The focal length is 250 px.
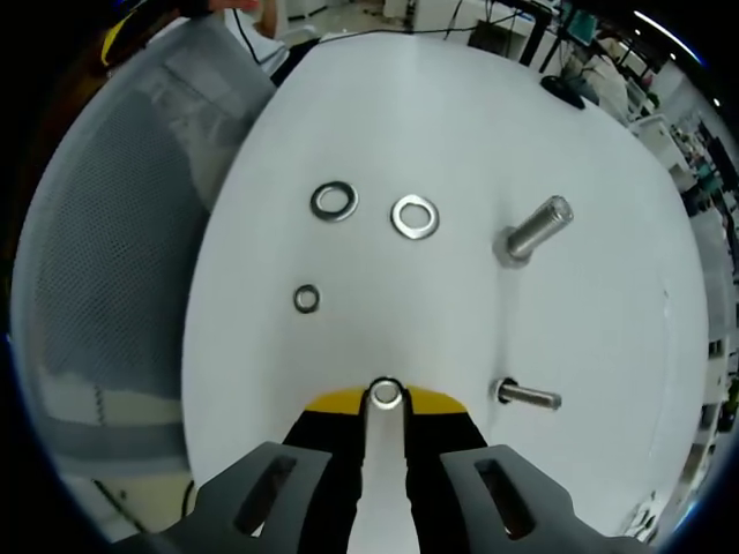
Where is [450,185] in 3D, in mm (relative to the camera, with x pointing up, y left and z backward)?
(79, -60, -183)

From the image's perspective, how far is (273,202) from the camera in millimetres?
176

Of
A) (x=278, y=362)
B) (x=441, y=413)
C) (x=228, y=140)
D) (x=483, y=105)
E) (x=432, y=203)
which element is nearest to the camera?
(x=441, y=413)

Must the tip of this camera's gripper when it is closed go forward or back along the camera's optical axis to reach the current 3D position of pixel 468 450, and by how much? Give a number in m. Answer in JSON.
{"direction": "back", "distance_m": 0.065}

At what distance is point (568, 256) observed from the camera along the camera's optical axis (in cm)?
17.1

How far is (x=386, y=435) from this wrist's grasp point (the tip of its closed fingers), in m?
0.04

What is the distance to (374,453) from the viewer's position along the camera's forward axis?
0.435 ft

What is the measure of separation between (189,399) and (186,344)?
0.149ft

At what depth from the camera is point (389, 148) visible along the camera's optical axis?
0.629 ft

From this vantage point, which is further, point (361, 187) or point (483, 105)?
point (483, 105)

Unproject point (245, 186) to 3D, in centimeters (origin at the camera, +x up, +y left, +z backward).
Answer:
(8.4, 11.6, -18.0)

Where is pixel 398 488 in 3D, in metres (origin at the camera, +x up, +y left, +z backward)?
(-0.144, -0.015, -0.125)

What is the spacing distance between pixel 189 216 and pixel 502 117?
35.0 centimetres

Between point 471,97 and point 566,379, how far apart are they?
1.053 feet

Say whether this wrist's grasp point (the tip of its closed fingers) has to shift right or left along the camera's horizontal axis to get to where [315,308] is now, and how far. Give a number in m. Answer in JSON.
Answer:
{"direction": "left", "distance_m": 0.044}

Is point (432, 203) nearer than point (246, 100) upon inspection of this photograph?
Yes

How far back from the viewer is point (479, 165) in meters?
0.19

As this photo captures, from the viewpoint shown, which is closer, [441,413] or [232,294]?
[441,413]

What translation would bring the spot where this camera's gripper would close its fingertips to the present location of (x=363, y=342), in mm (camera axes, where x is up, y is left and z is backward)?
(24, 13, -26)

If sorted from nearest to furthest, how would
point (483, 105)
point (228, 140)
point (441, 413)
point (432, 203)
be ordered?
point (441, 413)
point (432, 203)
point (228, 140)
point (483, 105)

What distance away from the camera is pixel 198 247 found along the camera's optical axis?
0.568ft

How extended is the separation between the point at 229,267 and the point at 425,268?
0.14 meters

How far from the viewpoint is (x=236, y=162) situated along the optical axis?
18.8cm

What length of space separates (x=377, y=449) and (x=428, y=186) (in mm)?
197

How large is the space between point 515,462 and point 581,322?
0.17 meters

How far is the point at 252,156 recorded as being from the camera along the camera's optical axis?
0.622 feet

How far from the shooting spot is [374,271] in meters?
0.16
